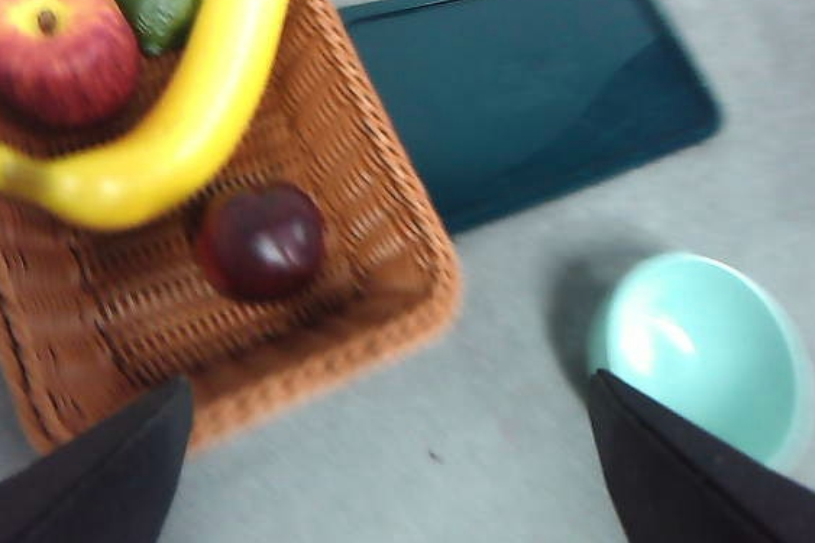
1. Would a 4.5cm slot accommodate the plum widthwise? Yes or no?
No.
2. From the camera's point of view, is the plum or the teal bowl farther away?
The teal bowl.
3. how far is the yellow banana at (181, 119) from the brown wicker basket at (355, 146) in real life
8.8cm.
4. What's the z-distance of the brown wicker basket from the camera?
34.7cm.
